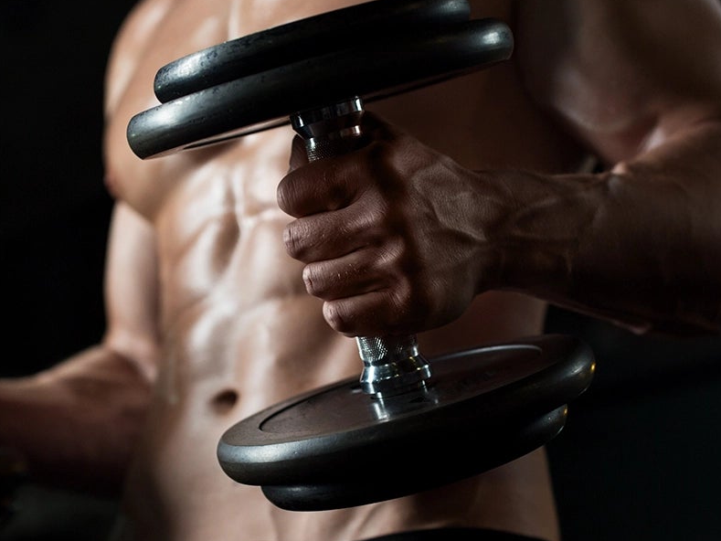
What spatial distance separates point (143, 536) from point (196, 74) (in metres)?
0.50

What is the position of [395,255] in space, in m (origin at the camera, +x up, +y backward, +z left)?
(0.01, -0.67, -0.02)

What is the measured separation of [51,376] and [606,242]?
62 centimetres

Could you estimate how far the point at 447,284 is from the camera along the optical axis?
68 cm

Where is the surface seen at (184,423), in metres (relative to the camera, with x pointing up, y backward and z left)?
(-0.12, -1.02, 0.14)

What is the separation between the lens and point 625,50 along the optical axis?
97 centimetres

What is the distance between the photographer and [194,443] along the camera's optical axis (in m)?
1.00

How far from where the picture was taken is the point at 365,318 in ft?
2.22

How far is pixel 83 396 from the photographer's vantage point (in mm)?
1188

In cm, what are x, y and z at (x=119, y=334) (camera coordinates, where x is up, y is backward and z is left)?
(-6, -128, 24)

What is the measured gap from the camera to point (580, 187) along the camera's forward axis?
0.78 metres

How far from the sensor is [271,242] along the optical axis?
99 centimetres

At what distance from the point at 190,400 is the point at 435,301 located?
40 cm

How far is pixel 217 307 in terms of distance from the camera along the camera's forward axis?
102 centimetres

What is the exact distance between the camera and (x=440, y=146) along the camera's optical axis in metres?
0.97

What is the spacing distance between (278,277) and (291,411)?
200mm

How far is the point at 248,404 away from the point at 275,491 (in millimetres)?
244

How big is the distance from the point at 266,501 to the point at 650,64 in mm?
424
